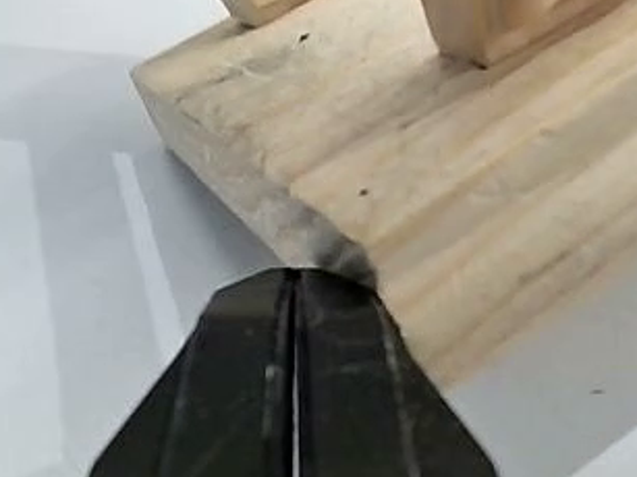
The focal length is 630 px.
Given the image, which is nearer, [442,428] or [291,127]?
[442,428]

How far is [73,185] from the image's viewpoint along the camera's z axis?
178 millimetres

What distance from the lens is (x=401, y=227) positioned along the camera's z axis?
0.08 meters

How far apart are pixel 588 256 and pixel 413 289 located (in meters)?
0.03

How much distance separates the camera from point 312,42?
12.7cm

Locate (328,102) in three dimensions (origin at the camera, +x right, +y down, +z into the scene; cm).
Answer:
(0.2, -2.3, 10.6)

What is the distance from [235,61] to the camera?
0.14 m

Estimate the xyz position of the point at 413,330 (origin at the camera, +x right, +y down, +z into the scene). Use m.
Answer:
(0.013, 0.012, 0.083)

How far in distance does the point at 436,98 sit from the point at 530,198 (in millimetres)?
22

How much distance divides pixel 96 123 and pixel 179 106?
0.238 ft

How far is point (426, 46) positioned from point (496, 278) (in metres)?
0.05

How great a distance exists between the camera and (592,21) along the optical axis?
0.10 metres

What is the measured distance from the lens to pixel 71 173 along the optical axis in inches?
7.12

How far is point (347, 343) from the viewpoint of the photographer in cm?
7.2

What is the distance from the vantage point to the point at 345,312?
7.9cm

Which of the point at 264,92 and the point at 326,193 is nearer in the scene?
the point at 326,193

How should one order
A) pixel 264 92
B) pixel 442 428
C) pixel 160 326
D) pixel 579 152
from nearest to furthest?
pixel 442 428 → pixel 579 152 → pixel 264 92 → pixel 160 326

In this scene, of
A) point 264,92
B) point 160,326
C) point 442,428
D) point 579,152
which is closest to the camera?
point 442,428

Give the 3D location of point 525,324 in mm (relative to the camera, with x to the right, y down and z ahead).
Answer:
(29, 12, 90)

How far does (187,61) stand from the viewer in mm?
145

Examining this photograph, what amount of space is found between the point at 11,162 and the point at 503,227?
0.514 ft

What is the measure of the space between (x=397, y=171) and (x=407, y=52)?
3.3 centimetres

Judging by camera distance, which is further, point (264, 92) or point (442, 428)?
point (264, 92)
